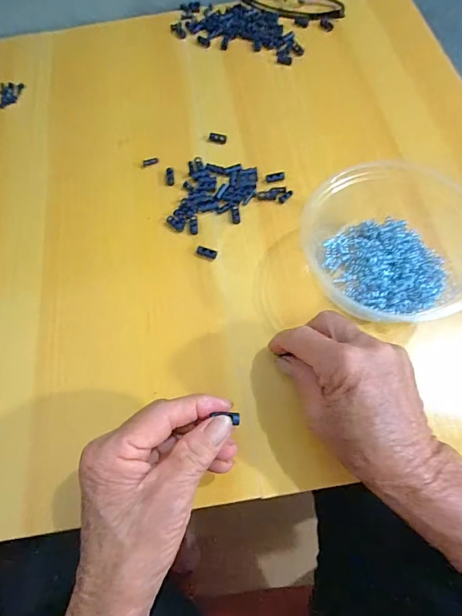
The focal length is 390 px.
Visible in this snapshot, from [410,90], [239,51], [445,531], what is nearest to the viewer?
[445,531]

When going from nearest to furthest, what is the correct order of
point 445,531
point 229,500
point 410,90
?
point 445,531, point 229,500, point 410,90

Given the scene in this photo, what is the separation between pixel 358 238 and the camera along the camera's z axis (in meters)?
0.339

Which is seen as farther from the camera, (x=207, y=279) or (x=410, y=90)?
(x=410, y=90)

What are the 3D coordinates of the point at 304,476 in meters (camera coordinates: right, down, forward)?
(0.053, 0.121, 0.277)

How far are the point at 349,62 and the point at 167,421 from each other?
0.454 metres

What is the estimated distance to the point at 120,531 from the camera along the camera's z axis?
7.77 inches

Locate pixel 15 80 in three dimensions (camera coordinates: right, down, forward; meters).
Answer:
(-0.261, -0.276, 0.468)

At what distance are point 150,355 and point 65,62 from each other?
1.344 ft

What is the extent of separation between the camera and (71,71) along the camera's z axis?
1.573ft

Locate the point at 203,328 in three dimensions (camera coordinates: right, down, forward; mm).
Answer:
(-23, 18, 326)

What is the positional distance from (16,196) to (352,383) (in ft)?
1.229

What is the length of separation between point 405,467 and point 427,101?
0.385 m

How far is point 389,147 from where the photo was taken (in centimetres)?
40.0

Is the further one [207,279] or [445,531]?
[207,279]

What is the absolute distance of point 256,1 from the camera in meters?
0.506

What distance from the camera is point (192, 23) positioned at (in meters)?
0.498

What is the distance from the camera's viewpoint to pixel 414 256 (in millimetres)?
323

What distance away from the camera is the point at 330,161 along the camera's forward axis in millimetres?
399

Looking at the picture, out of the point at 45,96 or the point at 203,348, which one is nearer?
the point at 203,348

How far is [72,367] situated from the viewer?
320mm

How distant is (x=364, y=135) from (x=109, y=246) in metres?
0.289

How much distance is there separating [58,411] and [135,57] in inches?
17.02
